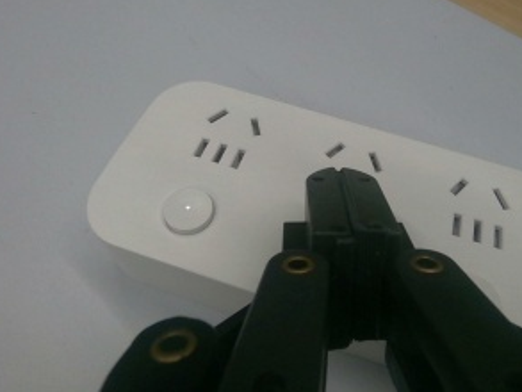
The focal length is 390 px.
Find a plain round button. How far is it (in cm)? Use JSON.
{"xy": [189, 204], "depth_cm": 11.2}
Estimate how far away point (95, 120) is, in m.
0.167
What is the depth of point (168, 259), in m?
0.105
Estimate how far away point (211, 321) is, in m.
0.123
